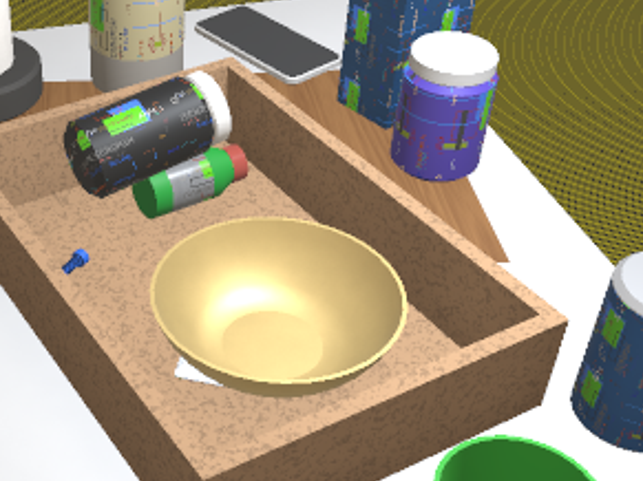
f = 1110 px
Looking at the phone near (268, 45) and the spot at (193, 82), the camera sits closer to the spot at (193, 82).
The distance separating the bowl near (277, 305) and the phone near (268, 45) is roughly 15 inches.
A string stretched from the spot at (71, 329) to the jar near (445, 107) would measure 14 inches.
The jar near (445, 107) appears at a camera distance of 36 inches.
For the spot at (113, 12) versus the bowl near (277, 305), the deeper object is the spot at (113, 12).
From the spot at (199, 27) to the spot at (113, 12) it is 7 inches.
Looking through the camera, the spot at (71, 329) is about 27 inches away.
